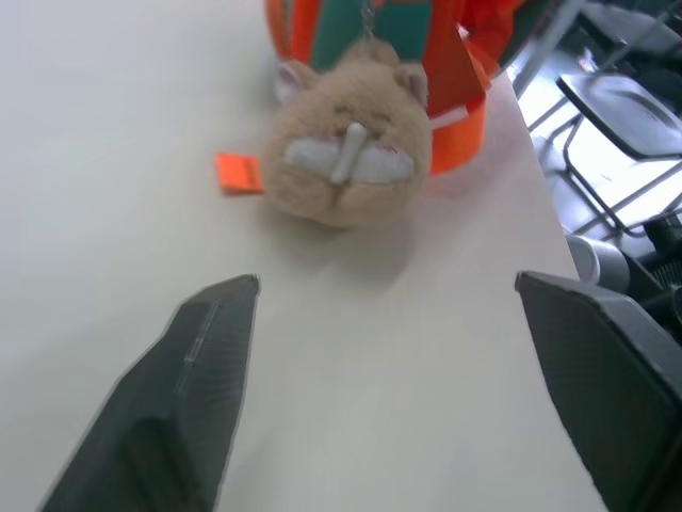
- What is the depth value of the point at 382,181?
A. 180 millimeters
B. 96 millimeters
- A.
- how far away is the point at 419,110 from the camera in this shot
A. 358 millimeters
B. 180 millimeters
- B.
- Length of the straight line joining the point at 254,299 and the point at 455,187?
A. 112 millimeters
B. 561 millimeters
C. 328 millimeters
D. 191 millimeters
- D.
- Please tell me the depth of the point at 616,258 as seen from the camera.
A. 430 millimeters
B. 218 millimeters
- A.
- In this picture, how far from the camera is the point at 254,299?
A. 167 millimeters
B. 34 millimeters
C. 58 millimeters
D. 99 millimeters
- D.
